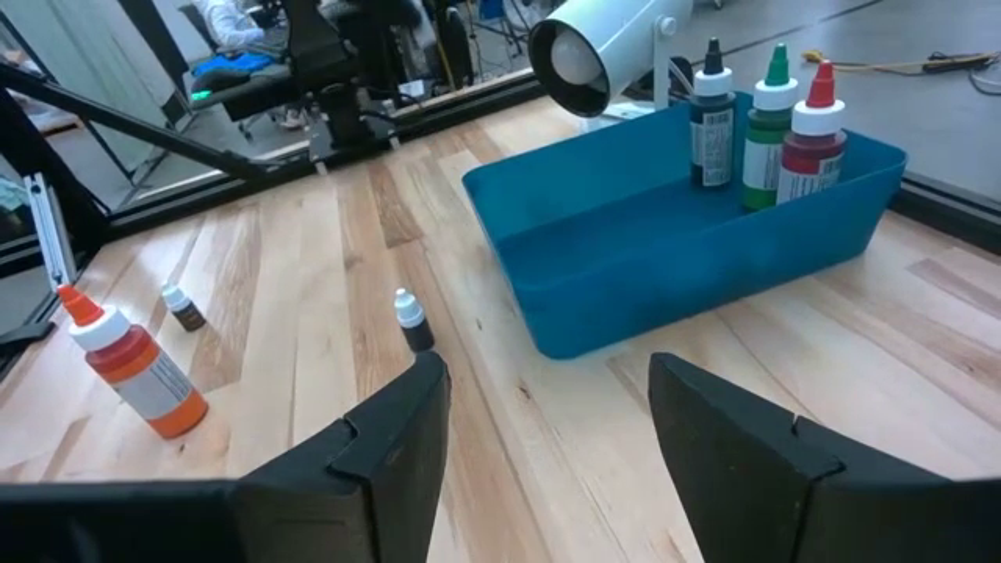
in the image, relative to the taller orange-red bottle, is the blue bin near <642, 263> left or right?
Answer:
right
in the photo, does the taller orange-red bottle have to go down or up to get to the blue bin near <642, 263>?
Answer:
up
